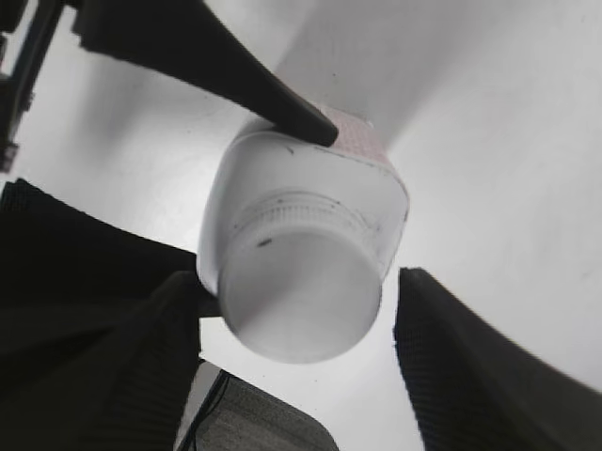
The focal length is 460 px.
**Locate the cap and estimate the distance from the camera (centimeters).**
(x=299, y=292), 10.5 centimetres

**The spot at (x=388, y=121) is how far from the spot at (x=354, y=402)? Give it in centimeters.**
17.3 centimetres

